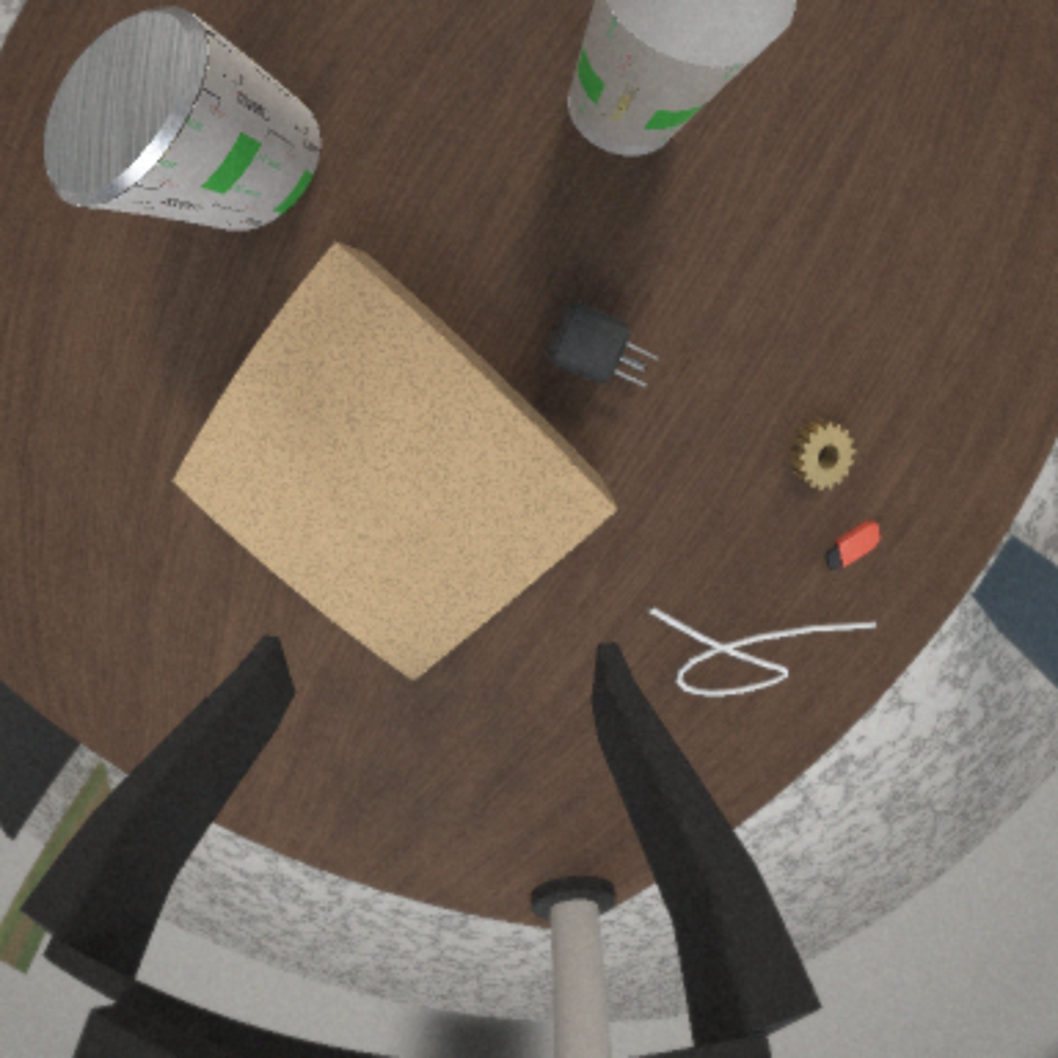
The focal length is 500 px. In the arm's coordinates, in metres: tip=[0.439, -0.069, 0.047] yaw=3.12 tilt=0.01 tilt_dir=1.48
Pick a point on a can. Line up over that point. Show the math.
Can: pixel (177, 128)
Where the gripper would land: (459, 551)
Offset right in the image ≈ -0.072 m
Offset up in the image ≈ 0.166 m
Image right, in the arm's axes = (cos(yaw), sin(yaw)) = (cos(3.12), sin(3.12)) = (-1.000, 0.022)
Image up, in the arm's axes = (-sin(yaw), cos(yaw)) = (-0.022, -1.000)
Move = offset right · image right + offset up · image up = -0.072 · (-1.000, 0.022) + 0.166 · (-0.022, -1.000) = (0.068, -0.168) m
Target = tip + move = (0.439, -0.069) + (0.068, -0.168) = (0.507, -0.237) m
Distance to move = √(0.068² + (-0.168)²) = 0.181 m
Lined up before the move (within 0.02 m)? 0.181 ≥ 0.02, so no
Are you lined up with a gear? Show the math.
Gear: pixel (833, 455)
Where the gripper would land: (459, 551)
Offset right in the image ≈ 0.196 m
Offset up in the image ≈ 0.037 m
Image right, in the arm's axes = (cos(yaw), sin(yaw)) = (cos(3.12), sin(3.12)) = (-1.000, 0.022)
Image up, in the arm's axes = (-sin(yaw), cos(yaw)) = (-0.022, -1.000)
Move = offset right · image right + offset up · image up = 0.196 · (-1.000, 0.022) + 0.037 · (-0.022, -1.000) = (-0.197, -0.033) m
Target = tip + move = (0.439, -0.069) + (-0.197, -0.033) = (0.242, -0.102) m
Distance to move = √((-0.197)² + (-0.033)²) = 0.200 m
Lined up (within 0.02 m)? 0.200 ≥ 0.02, so no
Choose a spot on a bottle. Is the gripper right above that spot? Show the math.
Bottle: pixel (662, 64)
Where the gripper would land: (459, 551)
Offset right in the image ≈ 0.068 m
Offset up in the image ≈ 0.179 m
Image right, in the arm's axes = (cos(yaw), sin(yaw)) = (cos(3.12), sin(3.12)) = (-1.000, 0.022)
Image up, in the arm's axes = (-sin(yaw), cos(yaw)) = (-0.022, -1.000)
Move = offset right · image right + offset up · image up = 0.068 · (-1.000, 0.022) + 0.179 · (-0.022, -1.000) = (-0.072, -0.178) m
Target = tip + move = (0.439, -0.069) + (-0.072, -0.178) = (0.367, -0.247) m
Distance to move = √((-0.072)² + (-0.178)²) = 0.192 m
Lined up (within 0.02 m)? 0.192 ≥ 0.02, so no
